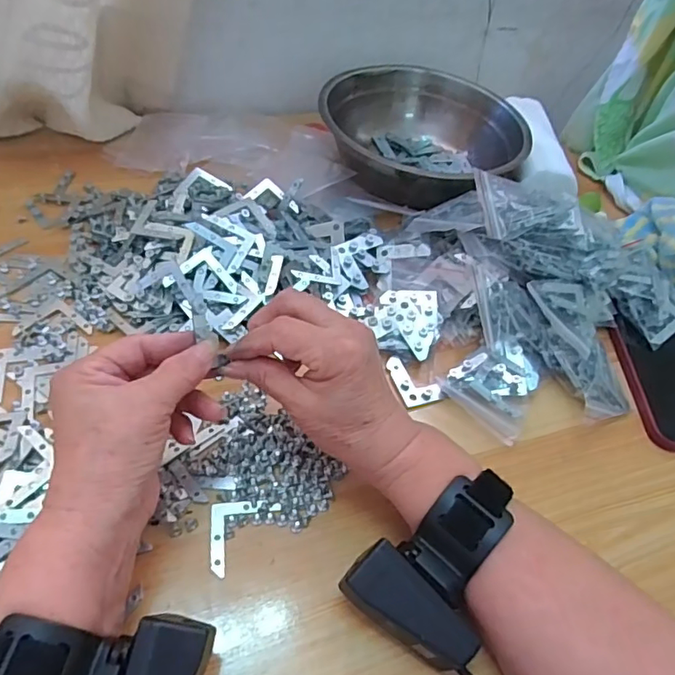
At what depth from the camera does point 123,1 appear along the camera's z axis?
49.4cm

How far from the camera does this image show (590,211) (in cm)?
55.5

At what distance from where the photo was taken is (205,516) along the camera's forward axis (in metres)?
0.319

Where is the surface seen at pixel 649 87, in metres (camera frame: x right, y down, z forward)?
(0.338, -0.271, 0.579)

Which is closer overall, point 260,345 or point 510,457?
point 260,345

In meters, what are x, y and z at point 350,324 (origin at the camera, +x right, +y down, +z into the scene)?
(0.007, -0.007, 0.294)

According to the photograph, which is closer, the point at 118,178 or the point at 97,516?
the point at 97,516

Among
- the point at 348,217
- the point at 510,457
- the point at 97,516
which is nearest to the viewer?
the point at 97,516

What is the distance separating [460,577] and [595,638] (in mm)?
65

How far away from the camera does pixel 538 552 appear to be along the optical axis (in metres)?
0.270

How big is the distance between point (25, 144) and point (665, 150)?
656 mm

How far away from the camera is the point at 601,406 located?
1.308 feet

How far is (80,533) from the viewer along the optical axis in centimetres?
23.0

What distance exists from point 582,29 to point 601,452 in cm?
58.8

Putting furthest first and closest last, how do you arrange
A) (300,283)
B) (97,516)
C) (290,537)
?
1. (300,283)
2. (290,537)
3. (97,516)

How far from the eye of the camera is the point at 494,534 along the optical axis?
0.271 metres

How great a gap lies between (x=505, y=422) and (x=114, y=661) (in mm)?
275

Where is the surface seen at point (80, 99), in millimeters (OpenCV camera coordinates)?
(-229, -212, 477)

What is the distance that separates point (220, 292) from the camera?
40.7cm

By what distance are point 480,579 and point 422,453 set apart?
0.068 metres

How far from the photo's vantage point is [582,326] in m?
0.428

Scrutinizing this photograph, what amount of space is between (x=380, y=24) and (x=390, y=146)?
0.134m
